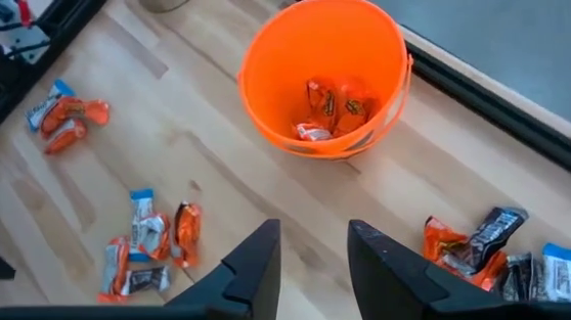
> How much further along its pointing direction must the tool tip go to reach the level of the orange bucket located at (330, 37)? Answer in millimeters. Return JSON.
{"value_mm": 273}
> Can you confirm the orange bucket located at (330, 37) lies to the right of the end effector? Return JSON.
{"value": true}
